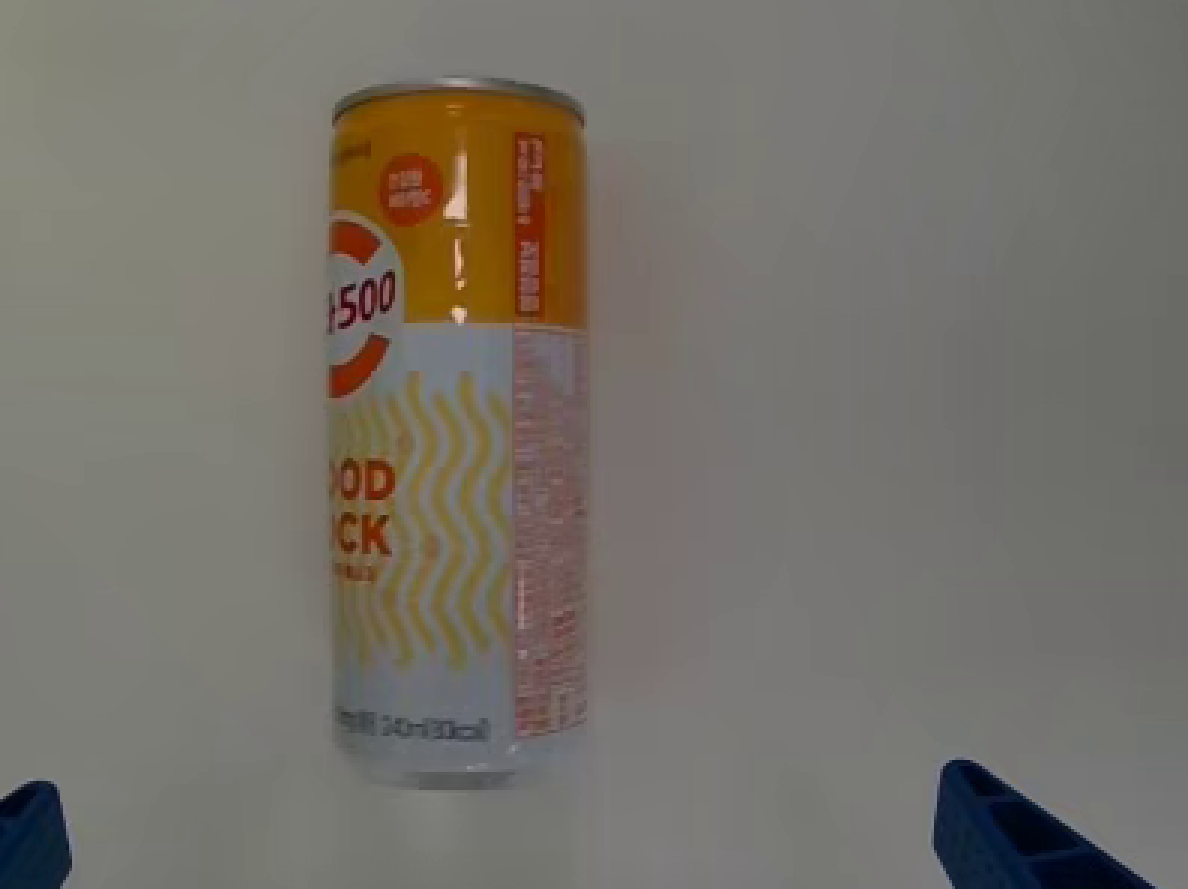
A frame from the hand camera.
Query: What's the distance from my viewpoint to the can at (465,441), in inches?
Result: approximately 8.6 in
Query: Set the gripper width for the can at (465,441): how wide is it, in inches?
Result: approximately 2.0 in
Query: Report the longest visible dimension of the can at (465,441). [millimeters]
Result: approximately 132 mm
